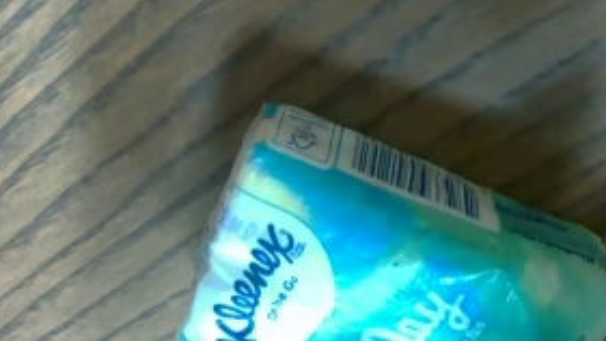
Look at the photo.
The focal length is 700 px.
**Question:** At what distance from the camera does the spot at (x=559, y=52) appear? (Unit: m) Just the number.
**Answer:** 0.134

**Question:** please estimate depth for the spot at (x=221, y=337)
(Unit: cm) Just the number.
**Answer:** 13.9

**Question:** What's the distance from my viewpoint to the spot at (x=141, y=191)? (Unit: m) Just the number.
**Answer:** 0.159

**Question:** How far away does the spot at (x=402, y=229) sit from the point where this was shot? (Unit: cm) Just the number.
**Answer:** 12.6

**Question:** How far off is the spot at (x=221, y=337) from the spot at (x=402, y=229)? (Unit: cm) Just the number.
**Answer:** 4.3

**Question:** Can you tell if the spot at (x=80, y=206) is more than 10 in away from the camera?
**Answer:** no

